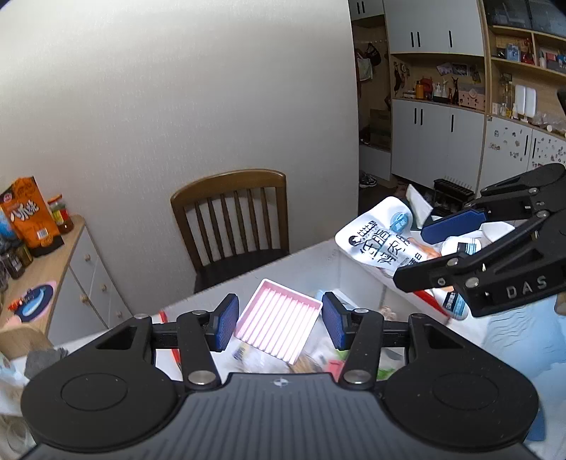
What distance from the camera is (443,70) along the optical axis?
1.769 metres

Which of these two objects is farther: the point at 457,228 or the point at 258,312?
the point at 457,228

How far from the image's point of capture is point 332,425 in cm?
4.4

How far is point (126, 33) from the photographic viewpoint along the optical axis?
59.2 centimetres

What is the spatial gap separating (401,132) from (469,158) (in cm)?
75.7

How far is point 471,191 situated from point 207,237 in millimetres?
2009

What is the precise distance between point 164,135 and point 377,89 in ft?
7.829

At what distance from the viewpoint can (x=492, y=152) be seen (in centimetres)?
145.1

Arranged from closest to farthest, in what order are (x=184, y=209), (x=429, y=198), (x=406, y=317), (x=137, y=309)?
1. (x=406, y=317)
2. (x=184, y=209)
3. (x=137, y=309)
4. (x=429, y=198)

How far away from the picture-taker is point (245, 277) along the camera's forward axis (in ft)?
1.113

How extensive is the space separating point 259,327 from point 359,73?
3.054 metres

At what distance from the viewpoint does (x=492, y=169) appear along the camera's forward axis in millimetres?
1503

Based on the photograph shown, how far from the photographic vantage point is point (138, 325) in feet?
0.275

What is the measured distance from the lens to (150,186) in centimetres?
89.7

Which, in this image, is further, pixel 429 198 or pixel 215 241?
pixel 429 198

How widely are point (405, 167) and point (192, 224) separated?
214.9cm

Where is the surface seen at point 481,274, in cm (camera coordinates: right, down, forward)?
(9.3, 1.8, 9.5)

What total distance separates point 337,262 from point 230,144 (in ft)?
2.416

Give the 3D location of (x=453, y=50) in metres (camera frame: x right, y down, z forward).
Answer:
(1.373, -1.461, 1.357)

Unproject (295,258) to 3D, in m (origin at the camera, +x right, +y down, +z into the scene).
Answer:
(0.022, 0.032, 0.370)

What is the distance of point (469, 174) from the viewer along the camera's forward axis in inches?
67.37

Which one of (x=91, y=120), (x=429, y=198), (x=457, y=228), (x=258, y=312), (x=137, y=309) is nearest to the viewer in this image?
(x=258, y=312)
